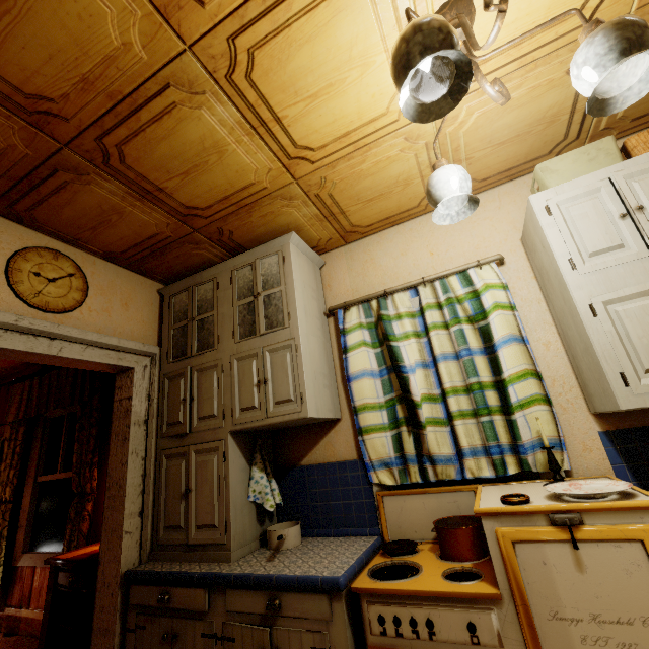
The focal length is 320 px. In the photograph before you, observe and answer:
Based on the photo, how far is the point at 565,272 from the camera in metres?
1.56

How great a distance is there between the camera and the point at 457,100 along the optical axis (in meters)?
0.97

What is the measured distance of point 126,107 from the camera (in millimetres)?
1478

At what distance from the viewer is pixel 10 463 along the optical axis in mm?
3814

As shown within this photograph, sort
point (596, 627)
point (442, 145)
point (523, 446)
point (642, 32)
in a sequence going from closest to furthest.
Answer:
point (642, 32) < point (596, 627) < point (523, 446) < point (442, 145)

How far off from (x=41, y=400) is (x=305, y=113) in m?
4.35

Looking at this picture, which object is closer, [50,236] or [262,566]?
[262,566]

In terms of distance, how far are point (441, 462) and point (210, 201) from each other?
2.15 meters

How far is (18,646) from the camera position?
303cm

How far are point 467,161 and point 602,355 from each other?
1.36m

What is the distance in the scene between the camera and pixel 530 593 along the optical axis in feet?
3.93

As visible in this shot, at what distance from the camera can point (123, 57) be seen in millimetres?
1296

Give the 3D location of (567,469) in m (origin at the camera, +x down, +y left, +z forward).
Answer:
(0.75, -1.27, 1.69)

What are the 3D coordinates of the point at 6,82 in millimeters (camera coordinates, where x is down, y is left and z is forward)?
(-987, 1297, 1324)

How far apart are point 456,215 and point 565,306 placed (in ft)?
2.48

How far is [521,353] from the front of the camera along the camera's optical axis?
6.15 feet

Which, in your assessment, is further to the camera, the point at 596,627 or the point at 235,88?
the point at 235,88

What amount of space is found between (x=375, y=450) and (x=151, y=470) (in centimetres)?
162

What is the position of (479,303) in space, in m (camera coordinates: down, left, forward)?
(-0.13, -0.98, 2.05)

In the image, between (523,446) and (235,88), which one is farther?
(523,446)

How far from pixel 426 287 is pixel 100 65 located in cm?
203

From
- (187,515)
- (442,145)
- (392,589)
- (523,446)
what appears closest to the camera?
(392,589)

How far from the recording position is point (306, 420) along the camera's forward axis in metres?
2.07
